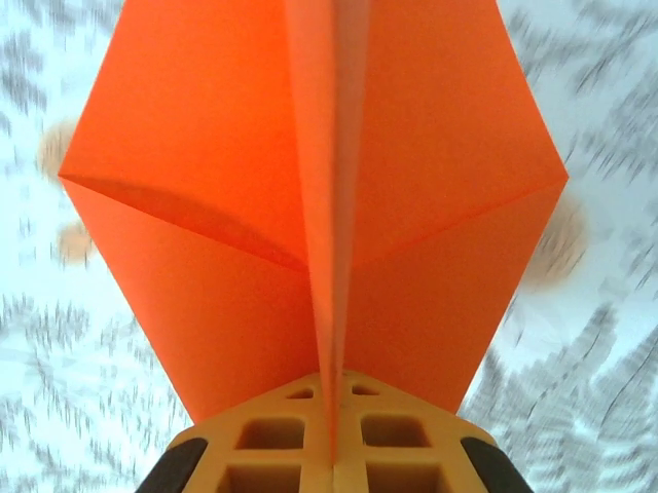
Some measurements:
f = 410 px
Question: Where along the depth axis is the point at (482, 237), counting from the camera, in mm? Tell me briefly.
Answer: The z-distance from the camera to the point at (482, 237) is 80 mm.

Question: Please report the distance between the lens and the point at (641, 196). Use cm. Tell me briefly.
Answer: In this image, the depth of the point at (641, 196) is roughly 14.8 cm.

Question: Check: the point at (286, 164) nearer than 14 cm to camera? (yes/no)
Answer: yes

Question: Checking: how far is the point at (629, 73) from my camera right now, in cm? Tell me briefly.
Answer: The z-distance from the camera to the point at (629, 73) is 14.9 cm.

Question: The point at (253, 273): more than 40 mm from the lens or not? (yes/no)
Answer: yes

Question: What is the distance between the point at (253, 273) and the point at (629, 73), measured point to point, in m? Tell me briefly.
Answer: The point at (253, 273) and the point at (629, 73) are 0.161 m apart.

